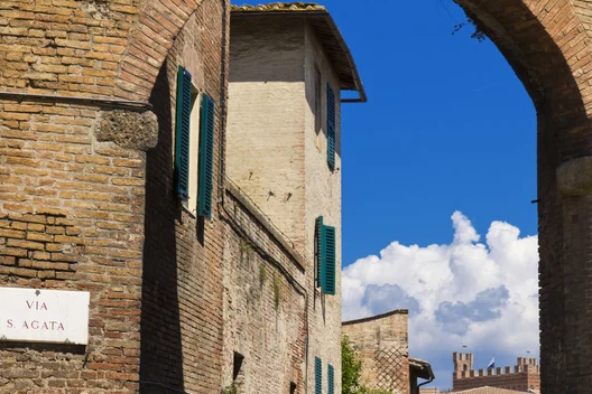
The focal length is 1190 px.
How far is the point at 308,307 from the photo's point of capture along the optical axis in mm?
19279

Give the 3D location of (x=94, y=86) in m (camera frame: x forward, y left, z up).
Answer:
(7.91, 1.34, 0.73)

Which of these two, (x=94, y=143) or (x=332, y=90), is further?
(x=332, y=90)

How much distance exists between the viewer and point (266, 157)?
19.6 metres

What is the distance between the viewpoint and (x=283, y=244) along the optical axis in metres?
17.0

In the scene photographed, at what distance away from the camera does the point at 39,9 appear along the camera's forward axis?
26.3ft

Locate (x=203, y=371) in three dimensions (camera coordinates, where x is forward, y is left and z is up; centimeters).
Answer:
(1282, 100, -188)

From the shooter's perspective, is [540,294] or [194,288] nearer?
[540,294]

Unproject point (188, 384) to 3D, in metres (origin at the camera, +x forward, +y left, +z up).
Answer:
(12.24, 1.10, -1.93)

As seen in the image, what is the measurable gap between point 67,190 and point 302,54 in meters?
12.3

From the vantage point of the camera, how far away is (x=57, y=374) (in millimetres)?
7500

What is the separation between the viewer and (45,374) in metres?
7.48

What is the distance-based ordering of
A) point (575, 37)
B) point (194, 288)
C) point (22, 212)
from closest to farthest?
point (22, 212)
point (575, 37)
point (194, 288)

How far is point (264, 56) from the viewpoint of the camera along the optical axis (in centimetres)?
2000

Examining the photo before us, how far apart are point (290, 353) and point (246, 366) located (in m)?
3.02

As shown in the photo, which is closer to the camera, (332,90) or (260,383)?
(260,383)

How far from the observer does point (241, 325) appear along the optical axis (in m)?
14.5

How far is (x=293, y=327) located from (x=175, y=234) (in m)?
6.40

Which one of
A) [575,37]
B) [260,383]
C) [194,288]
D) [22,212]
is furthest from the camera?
[260,383]

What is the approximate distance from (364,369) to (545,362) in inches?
735

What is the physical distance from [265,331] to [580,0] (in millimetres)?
7626

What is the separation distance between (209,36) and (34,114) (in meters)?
5.95

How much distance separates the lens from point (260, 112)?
1989cm
